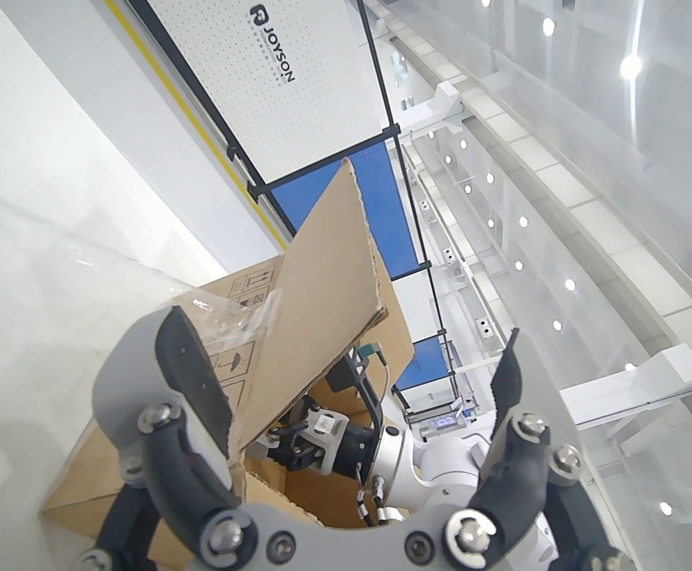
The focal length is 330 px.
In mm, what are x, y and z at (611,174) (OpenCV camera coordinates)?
(4754, -2013, 5774)

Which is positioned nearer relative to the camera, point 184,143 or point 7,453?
point 7,453

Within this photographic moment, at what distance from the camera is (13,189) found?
0.268 meters

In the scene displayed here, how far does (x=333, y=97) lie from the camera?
84.83 inches

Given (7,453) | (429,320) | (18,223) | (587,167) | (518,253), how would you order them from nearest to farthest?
(7,453) < (18,223) < (429,320) < (587,167) < (518,253)

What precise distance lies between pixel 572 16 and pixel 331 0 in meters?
6.277

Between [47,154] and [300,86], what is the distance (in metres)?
2.082

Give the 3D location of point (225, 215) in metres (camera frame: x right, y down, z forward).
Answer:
(-0.730, -0.425, 2.043)

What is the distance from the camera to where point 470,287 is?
754.3 centimetres

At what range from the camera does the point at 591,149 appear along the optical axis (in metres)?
6.063

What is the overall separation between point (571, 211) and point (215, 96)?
649.8 cm

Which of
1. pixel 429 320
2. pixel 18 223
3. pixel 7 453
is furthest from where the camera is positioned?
pixel 429 320

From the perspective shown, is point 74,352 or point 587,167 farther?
point 587,167

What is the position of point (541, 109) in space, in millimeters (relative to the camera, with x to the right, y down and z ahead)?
(4075, -3694, 6935)

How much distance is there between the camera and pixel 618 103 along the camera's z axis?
523.6 cm

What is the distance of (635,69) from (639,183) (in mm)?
1742

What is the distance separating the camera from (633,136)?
16.887 ft

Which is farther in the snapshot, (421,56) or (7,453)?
(421,56)

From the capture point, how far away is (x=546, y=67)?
6.505m

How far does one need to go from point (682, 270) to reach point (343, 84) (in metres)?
6.164

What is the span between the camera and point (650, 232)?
17.444ft

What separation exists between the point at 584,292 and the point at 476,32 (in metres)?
6.575

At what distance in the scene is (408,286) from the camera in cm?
353.3
